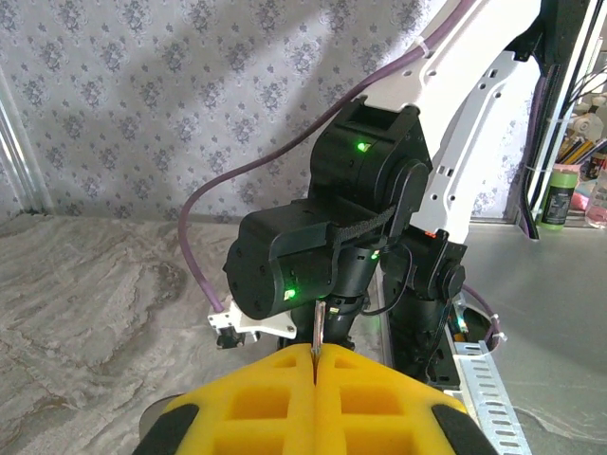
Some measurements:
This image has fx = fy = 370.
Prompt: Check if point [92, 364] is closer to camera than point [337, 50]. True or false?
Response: true

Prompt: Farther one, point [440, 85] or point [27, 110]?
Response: point [27, 110]

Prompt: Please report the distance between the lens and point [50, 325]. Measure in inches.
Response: about 19.1 inches

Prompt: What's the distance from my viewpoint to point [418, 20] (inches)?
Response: about 23.6 inches

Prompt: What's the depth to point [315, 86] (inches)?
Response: about 26.2 inches

